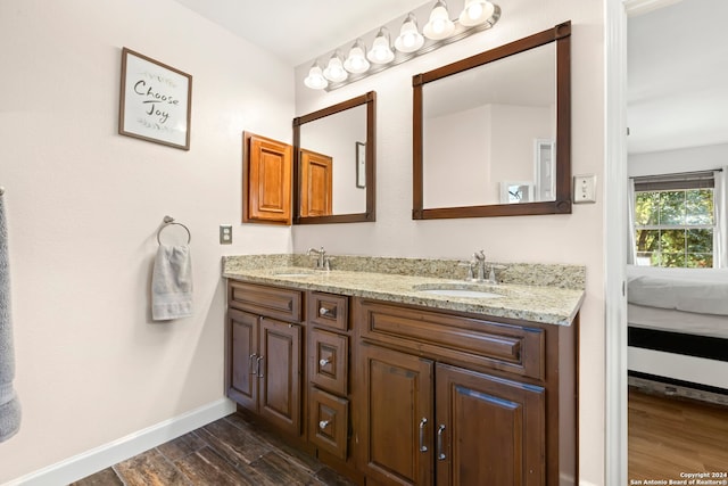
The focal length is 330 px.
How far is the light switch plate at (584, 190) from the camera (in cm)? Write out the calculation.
Opposite edges: (585, 174), (585, 203)
Physical size ≈ 11.4 cm
Apparent size = 203 − 174 = 29 px
Distance = focal length × physical size / apparent size = 330 × 11.4 / 29 = 129.7 cm
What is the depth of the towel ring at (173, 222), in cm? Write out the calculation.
Opposite edges: (156, 234), (191, 234)
Physical size ≈ 17.9 cm
Apparent size = 191 − 156 = 35 px
Distance = focal length × physical size / apparent size = 330 × 17.9 / 35 = 168.8 cm
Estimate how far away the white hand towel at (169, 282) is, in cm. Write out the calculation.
Opposite edges: (171, 246), (171, 320)
Physical size ≈ 36.8 cm
Apparent size = 320 − 246 = 74 px
Distance = focal length × physical size / apparent size = 330 × 36.8 / 74 = 164.1 cm
